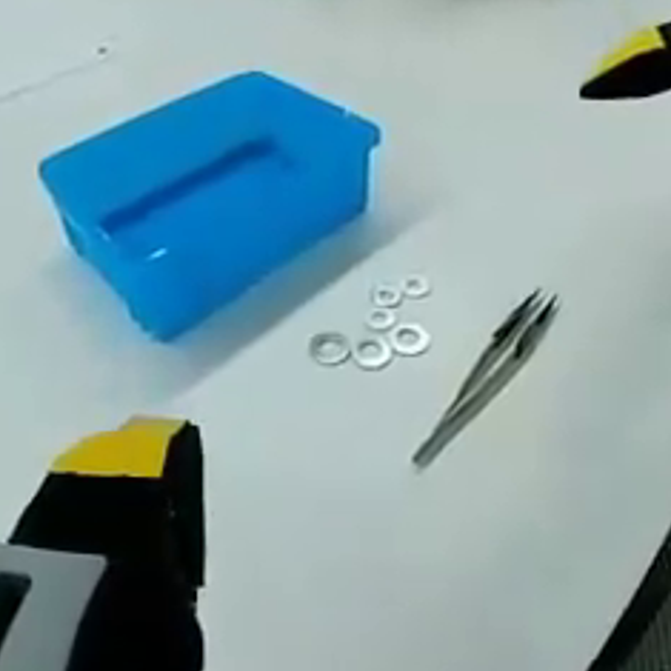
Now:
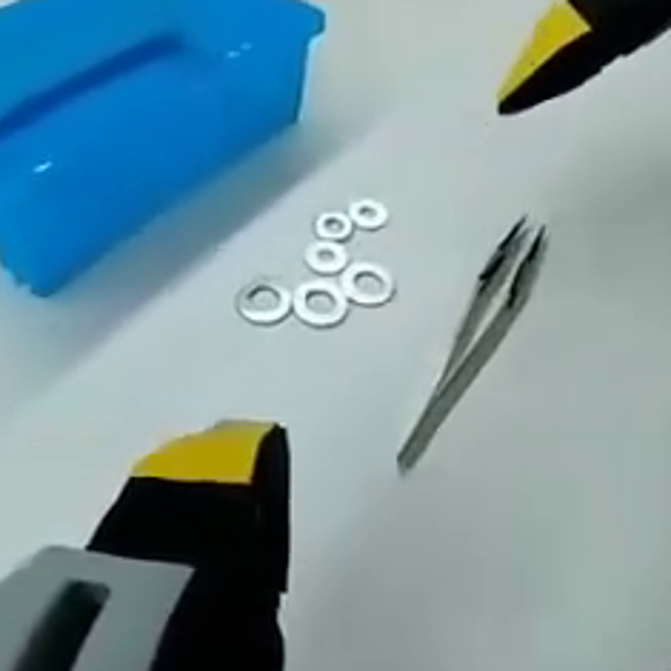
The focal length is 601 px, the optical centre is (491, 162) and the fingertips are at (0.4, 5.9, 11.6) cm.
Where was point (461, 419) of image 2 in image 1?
[468, 442]
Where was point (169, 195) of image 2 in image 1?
[262, 269]
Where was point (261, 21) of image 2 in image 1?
[332, 134]
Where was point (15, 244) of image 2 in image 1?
[142, 302]
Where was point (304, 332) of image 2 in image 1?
[357, 373]
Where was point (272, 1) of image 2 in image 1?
[341, 118]
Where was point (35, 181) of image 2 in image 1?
[158, 256]
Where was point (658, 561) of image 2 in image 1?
[608, 563]
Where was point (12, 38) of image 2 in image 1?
[135, 146]
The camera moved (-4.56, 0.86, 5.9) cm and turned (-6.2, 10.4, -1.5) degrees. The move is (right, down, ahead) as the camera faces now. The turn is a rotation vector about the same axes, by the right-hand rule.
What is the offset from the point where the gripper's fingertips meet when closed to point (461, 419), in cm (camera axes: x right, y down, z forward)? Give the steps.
Match in image 1: (468, 442)
Lens distortion: significant, but it mostly cancels in the depth
Corrected for the turn = (468, 442) rotated by (6.2, -10.4, 1.5) degrees = (354, 370)
Shift in x = 354 - 461 = -107 px
Pixels from centre = 354 - 491 = -137 px
Depth = (focal length * move right - pixels from centre * move ahead) / shift = (601 * (-4.56) - (-137) * 5.9) / (-107) = (-2740.56 - (-808.3)) / (-107) = -1932.26 / (-107) = 18.1 cm
Right of the camera ≈ -1.0 cm
Down from the camera ≈ 8.2 cm
Offset = (right, down, depth) - fingertips = (-1.0, 8.2, 18.1) - (0.4, 5.9, 11.6) = (-1.4, 2.3, 6.5) cm
Between the fingers? no
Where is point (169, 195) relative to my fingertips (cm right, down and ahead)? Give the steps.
Match in image 1: (262, 269)
Lens distortion: too large to triangulate
Depth ≈ 20.7 cm
Right of the camera ≈ -12.3 cm
Down from the camera ≈ 1.3 cm
Offset = (right, down, depth) - fingertips = (-12.3, 1.3, 20.7) - (0.4, 5.9, 11.6) = (-12.7, -4.6, 9.1) cm
Between the fingers? no
